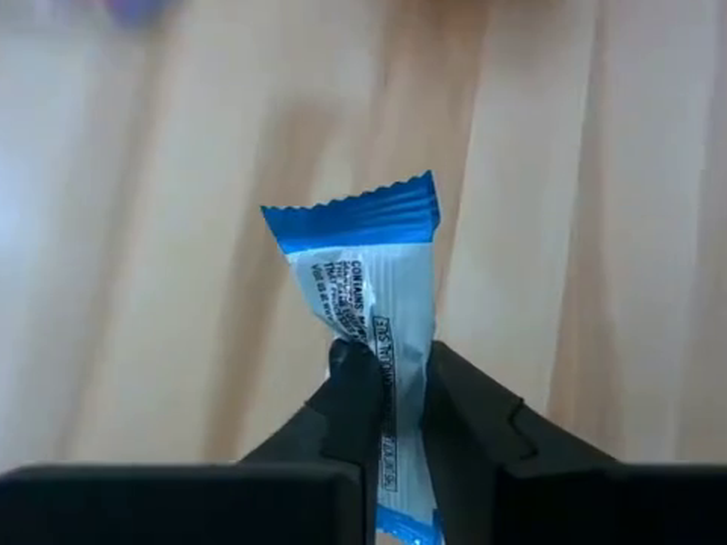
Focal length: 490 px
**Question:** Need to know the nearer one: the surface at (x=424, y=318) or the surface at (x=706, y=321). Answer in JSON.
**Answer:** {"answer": "surface at (x=424, y=318)"}

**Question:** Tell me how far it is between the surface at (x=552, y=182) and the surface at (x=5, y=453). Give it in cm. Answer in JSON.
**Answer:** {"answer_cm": 24.2}

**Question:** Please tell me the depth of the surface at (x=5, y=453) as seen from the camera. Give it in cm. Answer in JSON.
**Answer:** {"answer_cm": 19.2}

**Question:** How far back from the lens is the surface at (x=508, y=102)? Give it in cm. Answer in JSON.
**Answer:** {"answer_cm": 19.5}

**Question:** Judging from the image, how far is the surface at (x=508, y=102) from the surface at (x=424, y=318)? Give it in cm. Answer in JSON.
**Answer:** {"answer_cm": 13.3}

